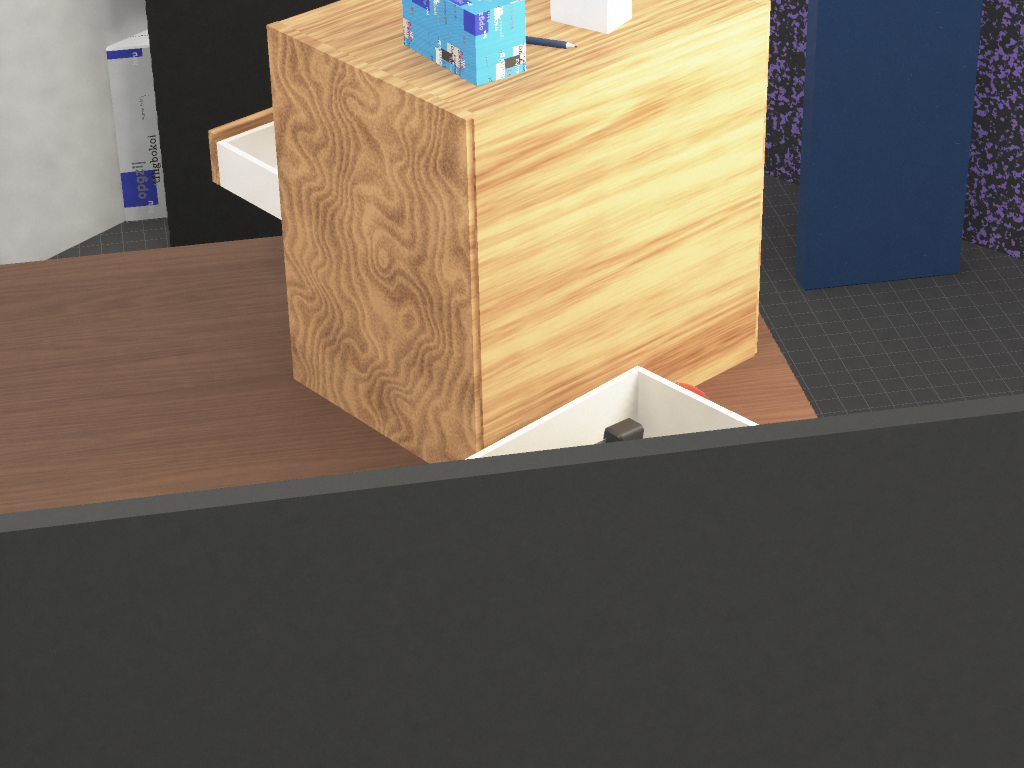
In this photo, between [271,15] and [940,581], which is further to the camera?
[271,15]

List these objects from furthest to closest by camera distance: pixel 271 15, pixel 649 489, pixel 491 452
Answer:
pixel 271 15 → pixel 491 452 → pixel 649 489

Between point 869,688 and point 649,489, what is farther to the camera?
point 869,688

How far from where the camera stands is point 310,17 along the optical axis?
252.4 cm

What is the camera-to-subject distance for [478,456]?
2368 mm

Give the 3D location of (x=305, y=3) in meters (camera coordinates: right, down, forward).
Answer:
(-0.403, -0.742, 4.733)

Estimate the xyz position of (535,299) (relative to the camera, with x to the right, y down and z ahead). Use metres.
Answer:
(0.024, -0.086, 2.465)

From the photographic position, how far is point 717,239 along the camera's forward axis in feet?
8.619

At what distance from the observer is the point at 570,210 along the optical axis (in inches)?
96.39

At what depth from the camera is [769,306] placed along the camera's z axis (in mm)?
4743

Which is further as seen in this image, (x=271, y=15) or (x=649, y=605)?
(x=271, y=15)

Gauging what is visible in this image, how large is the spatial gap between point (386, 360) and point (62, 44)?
245.1 centimetres

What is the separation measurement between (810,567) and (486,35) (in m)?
0.908

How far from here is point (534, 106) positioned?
2.355 m

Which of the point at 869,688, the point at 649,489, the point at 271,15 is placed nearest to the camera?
the point at 649,489

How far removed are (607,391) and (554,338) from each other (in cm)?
8.3

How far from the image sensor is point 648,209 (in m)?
2.530

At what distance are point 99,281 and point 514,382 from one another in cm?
67.9

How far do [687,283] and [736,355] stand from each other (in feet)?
0.486

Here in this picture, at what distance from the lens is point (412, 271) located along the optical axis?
2.468m

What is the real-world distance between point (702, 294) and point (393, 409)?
361 mm

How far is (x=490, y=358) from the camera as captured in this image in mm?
2453

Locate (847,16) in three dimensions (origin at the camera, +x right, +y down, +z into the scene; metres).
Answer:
(0.622, -0.681, 4.498)
